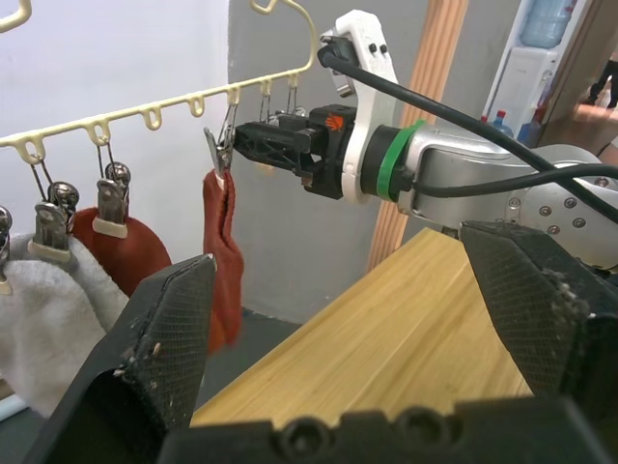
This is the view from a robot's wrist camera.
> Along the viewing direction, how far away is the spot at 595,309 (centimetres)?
6.1
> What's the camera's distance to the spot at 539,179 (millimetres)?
182
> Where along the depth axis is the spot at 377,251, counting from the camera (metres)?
0.619
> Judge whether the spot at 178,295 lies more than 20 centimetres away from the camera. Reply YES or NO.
NO
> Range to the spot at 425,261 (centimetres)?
62.9
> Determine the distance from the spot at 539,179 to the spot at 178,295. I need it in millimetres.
176
